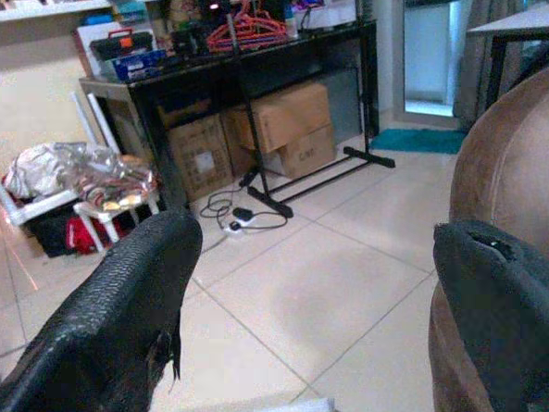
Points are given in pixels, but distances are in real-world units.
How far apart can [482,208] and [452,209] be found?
5.3cm

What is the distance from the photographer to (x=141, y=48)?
5.615ft

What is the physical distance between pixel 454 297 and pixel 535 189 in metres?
0.666

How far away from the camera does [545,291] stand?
0.064m

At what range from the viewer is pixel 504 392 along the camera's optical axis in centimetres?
7.2

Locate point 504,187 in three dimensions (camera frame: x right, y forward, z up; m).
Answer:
(0.385, 0.617, 0.031)

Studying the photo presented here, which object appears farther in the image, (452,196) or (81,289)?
(452,196)

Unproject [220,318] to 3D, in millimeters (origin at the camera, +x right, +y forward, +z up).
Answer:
(-169, 1213, -357)

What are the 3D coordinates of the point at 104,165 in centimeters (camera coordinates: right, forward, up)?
(-61.6, 139.1, 14.8)

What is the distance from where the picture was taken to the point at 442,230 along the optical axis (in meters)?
0.093

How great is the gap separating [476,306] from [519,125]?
2.231ft

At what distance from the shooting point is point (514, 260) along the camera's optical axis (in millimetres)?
70

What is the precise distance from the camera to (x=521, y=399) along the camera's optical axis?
68 mm

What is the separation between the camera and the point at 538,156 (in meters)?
0.615

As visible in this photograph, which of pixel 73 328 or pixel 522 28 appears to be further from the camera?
pixel 522 28

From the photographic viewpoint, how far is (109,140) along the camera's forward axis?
1.684 metres

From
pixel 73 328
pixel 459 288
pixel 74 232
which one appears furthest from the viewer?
pixel 74 232

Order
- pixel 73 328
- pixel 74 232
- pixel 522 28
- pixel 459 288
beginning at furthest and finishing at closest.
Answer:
pixel 74 232
pixel 522 28
pixel 459 288
pixel 73 328

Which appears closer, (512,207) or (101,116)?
(512,207)

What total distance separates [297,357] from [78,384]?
1.058 meters

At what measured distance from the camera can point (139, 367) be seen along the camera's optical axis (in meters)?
0.066

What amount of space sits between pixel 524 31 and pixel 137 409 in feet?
3.727

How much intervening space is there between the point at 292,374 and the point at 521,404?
1.012 meters
